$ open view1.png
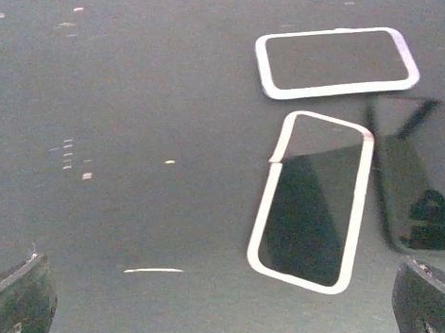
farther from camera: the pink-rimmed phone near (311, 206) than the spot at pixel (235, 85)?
No
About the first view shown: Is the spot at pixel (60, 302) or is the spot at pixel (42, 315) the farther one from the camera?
The spot at pixel (60, 302)
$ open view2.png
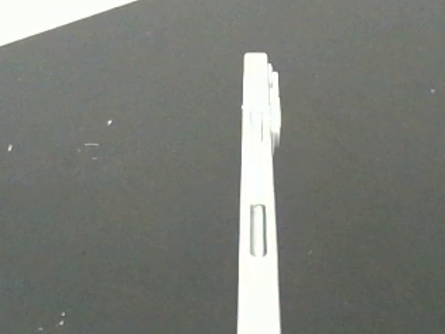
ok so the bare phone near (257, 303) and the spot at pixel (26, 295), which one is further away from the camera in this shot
The spot at pixel (26, 295)
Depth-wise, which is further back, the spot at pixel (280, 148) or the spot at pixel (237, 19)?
The spot at pixel (237, 19)
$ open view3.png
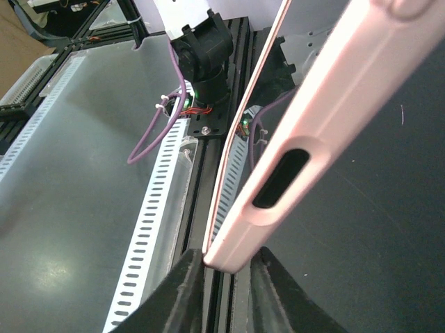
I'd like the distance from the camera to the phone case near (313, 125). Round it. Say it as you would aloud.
Two inches
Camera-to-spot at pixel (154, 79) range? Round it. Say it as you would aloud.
Twenty-four inches
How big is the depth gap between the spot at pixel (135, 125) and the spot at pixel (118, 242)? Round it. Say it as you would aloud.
Six inches
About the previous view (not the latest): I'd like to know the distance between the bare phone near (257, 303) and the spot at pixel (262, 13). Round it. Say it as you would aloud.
Sixteen inches
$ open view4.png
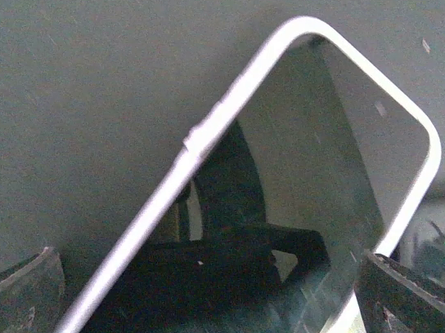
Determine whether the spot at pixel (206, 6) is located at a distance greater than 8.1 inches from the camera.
No
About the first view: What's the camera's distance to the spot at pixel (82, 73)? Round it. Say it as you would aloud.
Fifteen inches
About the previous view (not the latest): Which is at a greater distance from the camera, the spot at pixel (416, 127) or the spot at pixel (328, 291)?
The spot at pixel (416, 127)
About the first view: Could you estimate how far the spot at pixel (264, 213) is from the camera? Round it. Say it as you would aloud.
Twelve inches
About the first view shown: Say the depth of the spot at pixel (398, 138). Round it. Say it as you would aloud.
Fourteen inches
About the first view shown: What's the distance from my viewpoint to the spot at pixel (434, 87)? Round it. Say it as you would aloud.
Fifteen inches
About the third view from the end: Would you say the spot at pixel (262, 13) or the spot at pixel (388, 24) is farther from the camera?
The spot at pixel (262, 13)
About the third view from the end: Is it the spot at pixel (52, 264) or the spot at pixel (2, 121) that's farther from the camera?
The spot at pixel (2, 121)
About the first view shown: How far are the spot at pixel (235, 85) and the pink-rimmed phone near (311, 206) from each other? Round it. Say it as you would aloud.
Six inches
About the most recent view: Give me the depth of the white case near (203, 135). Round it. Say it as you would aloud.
Four inches
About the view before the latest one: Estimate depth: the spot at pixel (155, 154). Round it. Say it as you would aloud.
Nineteen inches
